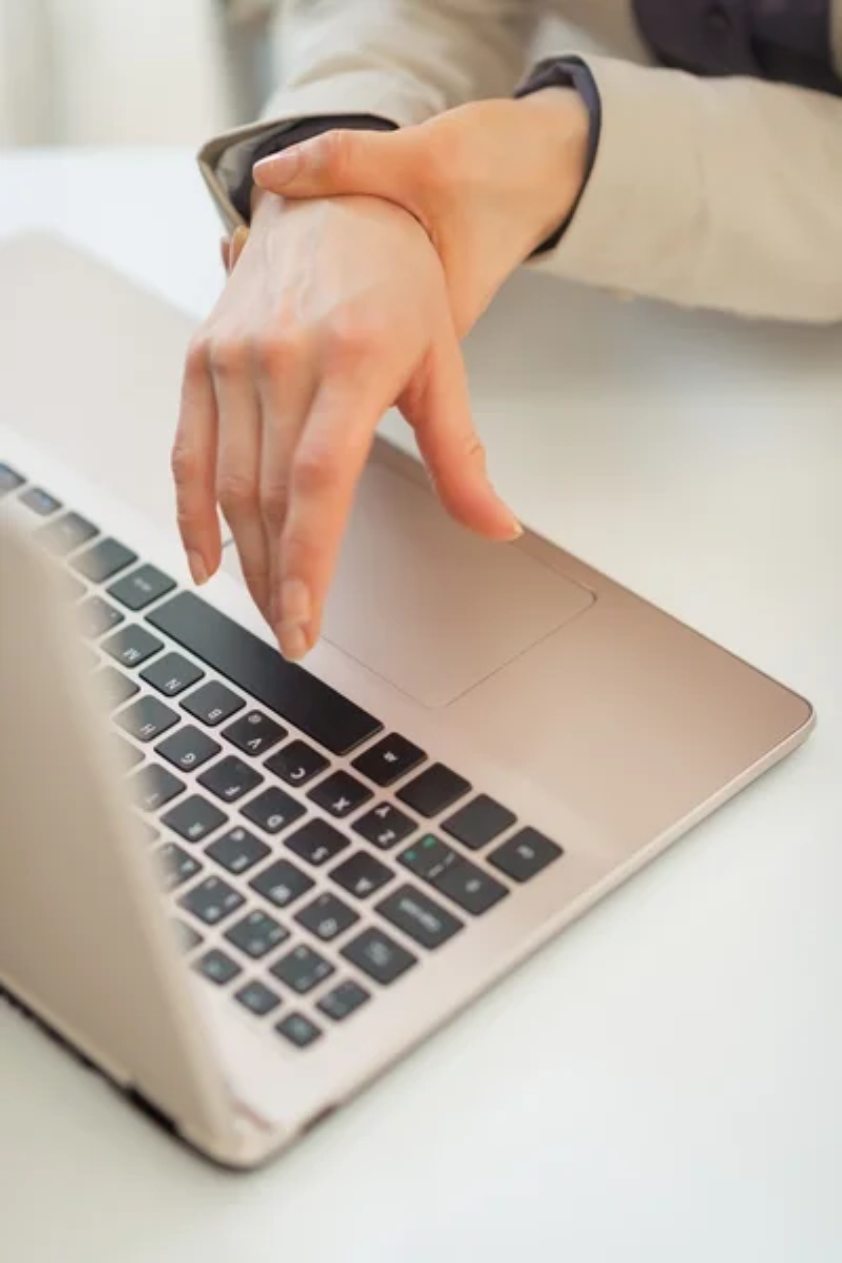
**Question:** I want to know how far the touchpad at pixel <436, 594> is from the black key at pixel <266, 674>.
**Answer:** Approximately 8 centimetres.

